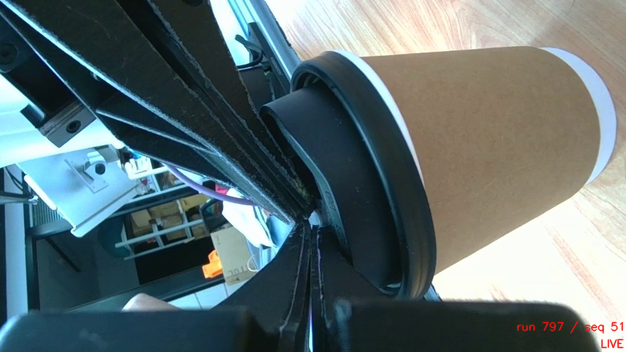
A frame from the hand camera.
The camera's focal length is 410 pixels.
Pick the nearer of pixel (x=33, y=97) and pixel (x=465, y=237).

Pixel (x=465, y=237) is closest.

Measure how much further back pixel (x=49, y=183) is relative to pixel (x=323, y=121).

Estimated 719 millimeters.

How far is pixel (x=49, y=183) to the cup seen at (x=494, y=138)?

Straight line: 931 millimeters.

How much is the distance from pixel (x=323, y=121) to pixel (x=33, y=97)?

Approximately 105 millimeters.

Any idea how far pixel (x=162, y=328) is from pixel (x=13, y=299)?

About 4593 millimeters.

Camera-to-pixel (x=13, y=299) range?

I'd say 3603 millimeters.

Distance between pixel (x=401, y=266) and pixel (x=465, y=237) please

The distance is about 21 millimeters.

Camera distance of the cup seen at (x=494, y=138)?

Looks like 115 millimeters.

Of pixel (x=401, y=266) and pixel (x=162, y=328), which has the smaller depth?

It looks like pixel (x=162, y=328) is nearer.

